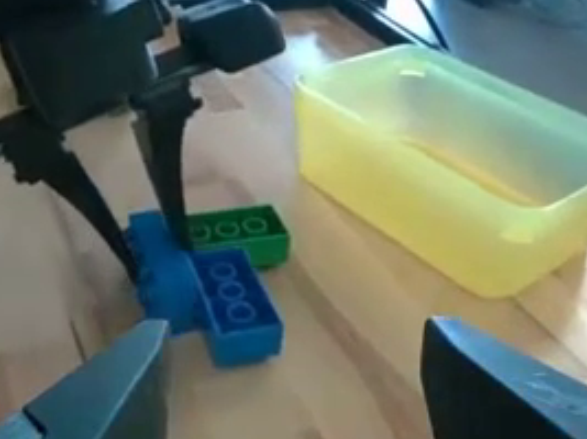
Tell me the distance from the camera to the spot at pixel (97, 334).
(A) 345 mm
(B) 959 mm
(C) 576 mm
(A)

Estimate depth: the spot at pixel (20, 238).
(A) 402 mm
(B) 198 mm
(A)

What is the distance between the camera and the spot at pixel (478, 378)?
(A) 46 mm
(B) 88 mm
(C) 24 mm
(B)

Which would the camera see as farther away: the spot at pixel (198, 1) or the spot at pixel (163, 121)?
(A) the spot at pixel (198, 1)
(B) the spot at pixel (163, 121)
(A)

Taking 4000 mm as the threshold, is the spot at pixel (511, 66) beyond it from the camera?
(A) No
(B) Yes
(A)

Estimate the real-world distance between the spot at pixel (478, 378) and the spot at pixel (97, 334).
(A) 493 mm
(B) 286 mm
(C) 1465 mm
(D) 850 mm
(B)

